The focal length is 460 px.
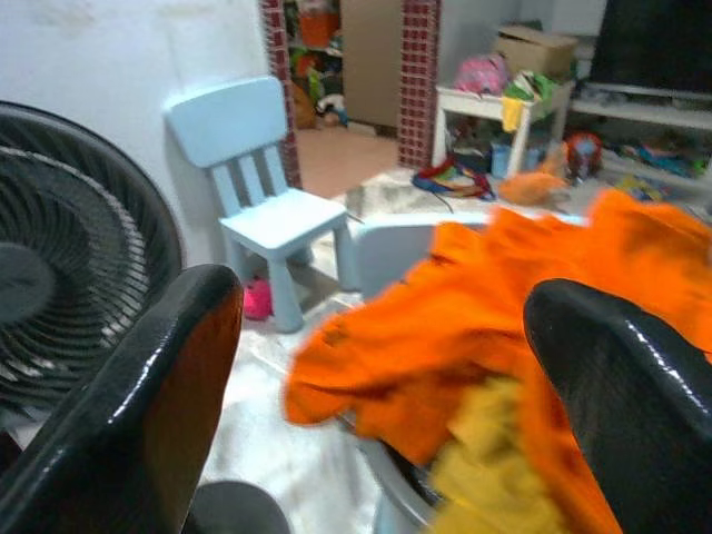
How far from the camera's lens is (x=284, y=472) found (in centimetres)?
99.5

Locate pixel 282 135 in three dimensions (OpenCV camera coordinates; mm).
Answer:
(-243, -416, 1443)

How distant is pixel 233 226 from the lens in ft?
4.387

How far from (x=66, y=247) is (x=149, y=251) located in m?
0.065

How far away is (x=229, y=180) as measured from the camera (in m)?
1.361

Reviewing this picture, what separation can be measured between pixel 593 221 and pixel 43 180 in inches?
16.38

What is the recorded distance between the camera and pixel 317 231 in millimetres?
1318

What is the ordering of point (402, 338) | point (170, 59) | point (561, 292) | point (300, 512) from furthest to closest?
point (170, 59), point (300, 512), point (402, 338), point (561, 292)

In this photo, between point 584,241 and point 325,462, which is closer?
point 584,241

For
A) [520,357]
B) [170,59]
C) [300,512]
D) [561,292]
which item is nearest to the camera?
[561,292]

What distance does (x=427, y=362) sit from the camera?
0.956 ft

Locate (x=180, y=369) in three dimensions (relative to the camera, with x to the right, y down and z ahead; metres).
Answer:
(-0.027, 0.016, 0.068)

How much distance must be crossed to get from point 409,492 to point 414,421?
2.28 inches

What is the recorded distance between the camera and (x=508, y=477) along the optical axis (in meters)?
0.263

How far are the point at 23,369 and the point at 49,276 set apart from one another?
8.7 cm

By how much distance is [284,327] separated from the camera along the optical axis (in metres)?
1.362

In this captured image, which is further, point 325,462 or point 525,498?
point 325,462

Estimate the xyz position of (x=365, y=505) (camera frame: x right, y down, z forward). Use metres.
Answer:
(0.015, 0.494, 0.930)

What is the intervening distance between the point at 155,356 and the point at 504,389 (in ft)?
0.772

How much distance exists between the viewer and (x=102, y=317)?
0.416 m

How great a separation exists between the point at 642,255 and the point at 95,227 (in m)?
0.422

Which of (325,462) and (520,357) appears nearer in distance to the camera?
(520,357)

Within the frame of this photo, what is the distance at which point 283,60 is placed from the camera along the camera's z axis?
1.420 m
